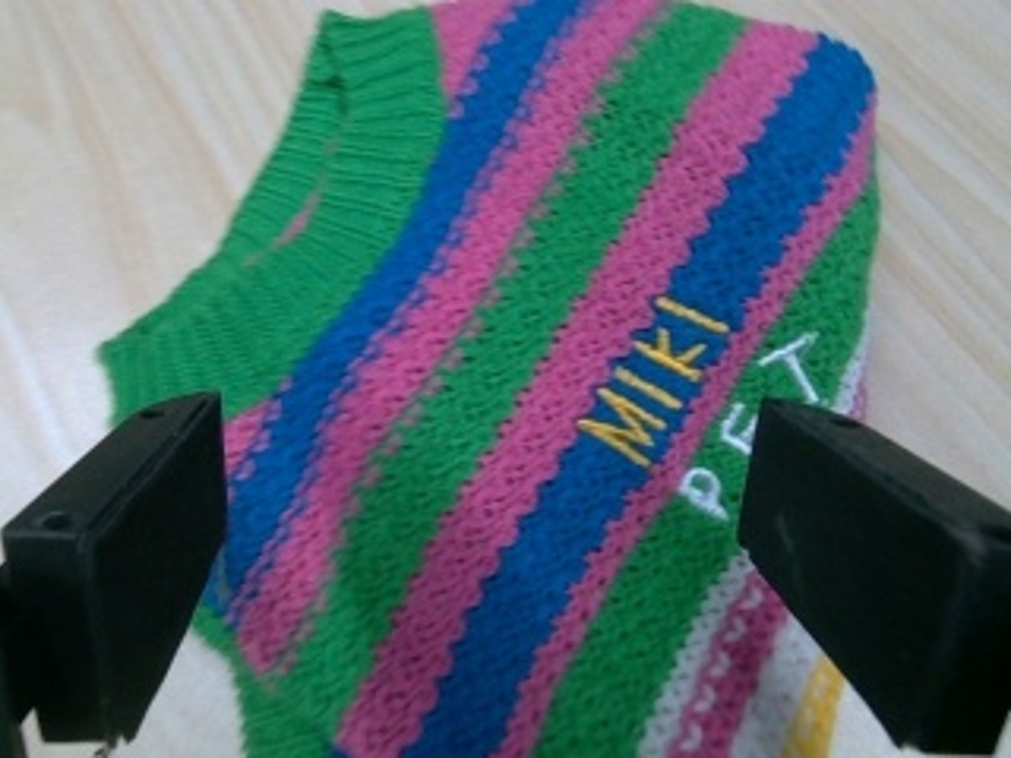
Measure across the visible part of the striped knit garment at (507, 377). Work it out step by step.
Actual size ≈ 14.5 cm
Edges: (112, 377), (857, 377)
Apparent size = 857 - 112 = 745 px
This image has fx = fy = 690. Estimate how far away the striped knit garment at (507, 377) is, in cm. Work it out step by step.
Distance = focal length × actual size / apparent size = 690 × 14.5 / 745 = 13.4 cm
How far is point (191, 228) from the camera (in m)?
0.163
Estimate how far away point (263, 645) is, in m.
0.129
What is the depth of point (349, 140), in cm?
15.6
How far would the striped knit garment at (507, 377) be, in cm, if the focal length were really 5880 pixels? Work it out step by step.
Distance = focal length × actual size / apparent size = 5880 × 14.5 / 745 = 114.4 cm
